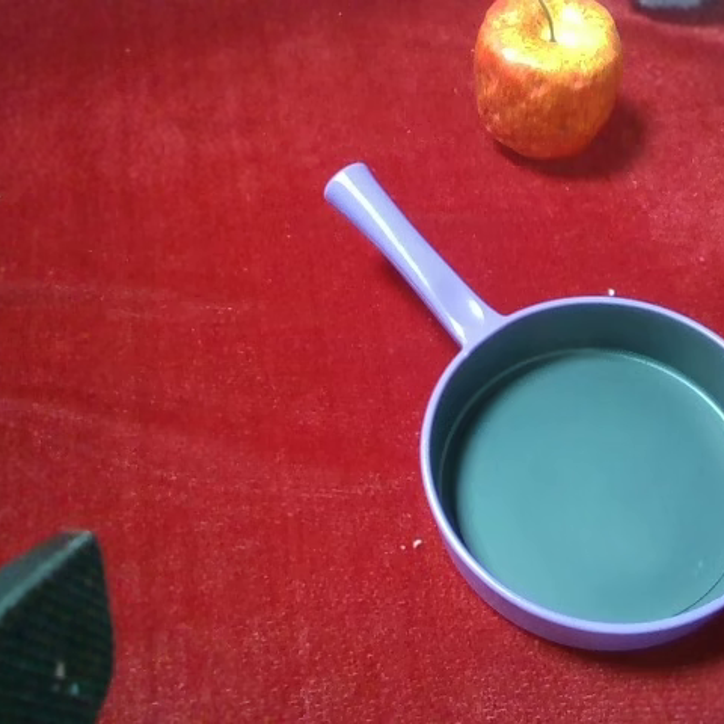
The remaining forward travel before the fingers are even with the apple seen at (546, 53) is 35cm.
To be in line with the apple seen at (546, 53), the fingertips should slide 4cm right.
